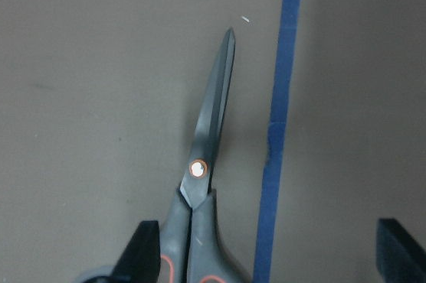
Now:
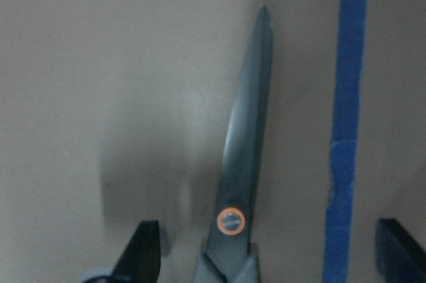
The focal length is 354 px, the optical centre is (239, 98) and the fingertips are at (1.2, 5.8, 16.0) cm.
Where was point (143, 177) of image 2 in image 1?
[144, 137]
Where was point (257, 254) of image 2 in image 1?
[215, 196]
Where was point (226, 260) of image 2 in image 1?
[193, 195]
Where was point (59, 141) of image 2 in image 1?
[92, 107]
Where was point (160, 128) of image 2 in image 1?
[158, 104]
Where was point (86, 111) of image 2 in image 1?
[112, 88]
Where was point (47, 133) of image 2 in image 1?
[84, 101]
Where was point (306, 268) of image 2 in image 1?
[247, 210]
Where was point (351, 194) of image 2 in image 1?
[280, 159]
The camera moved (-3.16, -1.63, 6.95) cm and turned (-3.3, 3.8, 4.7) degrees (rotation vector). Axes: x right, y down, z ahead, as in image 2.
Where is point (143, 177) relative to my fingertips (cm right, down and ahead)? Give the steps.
Same point in image 1: (144, 137)
Lens distortion: small
Corrected for the turn = (144, 137) rotated by (3.3, -3.8, -4.7) degrees = (122, 126)
Disparity in y = 126 - 177 = -51 px
Pixels from centre = 126 - 98 = 28 px
Depth = (focal length · move down - pixels from centre · move ahead) / disparity = (354 · (-1.63) - 28 · 6.95) / (-51) = (-577.02 - 194.6) / (-51) = -771.62 / (-51) = 15.1 cm
Right of the camera = (x - centre x) · depth / focal length = (143 - 239) · 15.1 / 354 = -4.1 cm
Down from the camera = (y - centre y) · depth / focal length = (177 - 98) · 15.1 / 354 = 3.4 cm
Offset = (right, down, depth) - fingertips = (-4.1, 3.4, 15.1) - (1.2, 5.8, 16.0) = (-5.3, -2.4, -0.9) cm
Between the fingers? no
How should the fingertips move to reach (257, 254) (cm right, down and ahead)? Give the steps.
Same point in image 1: (215, 196)
Lens distortion: small
Corrected for the turn = (215, 196) rotated by (3.3, -3.8, -4.7) degrees = (199, 177)
Disparity in y = 177 - 254 = -77 px
Pixels from centre = 177 - 98 = 79 px
Depth = (focal length · move down - pixels from centre · move ahead) / disparity = (354 · (-1.63) - 79 · 6.95) / (-77) = (-577.02 - 549.05) / (-77) = -1126.07 / (-77) = 14.6 cm
Right of the camera = (x - centre x) · depth / focal length = (257 - 239) · 14.6 / 354 = 0.7 cm
Down from the camera = (y - centre y) · depth / focal length = (254 - 98) · 14.6 / 354 = 6.4 cm
Offset = (right, down, depth) - fingertips = (0.7, 6.4, 14.6) - (1.2, 5.8, 16.0) = (-0.5, 0.6, -1.4) cm
Between the fingers? yes
